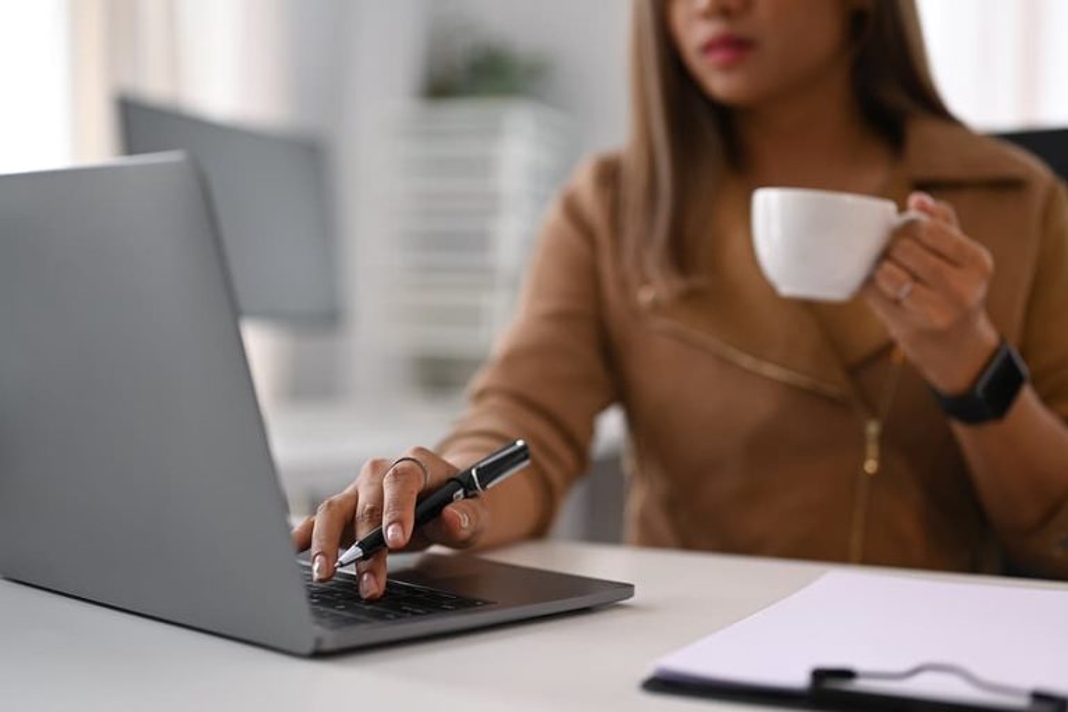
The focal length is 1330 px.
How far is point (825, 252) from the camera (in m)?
0.943
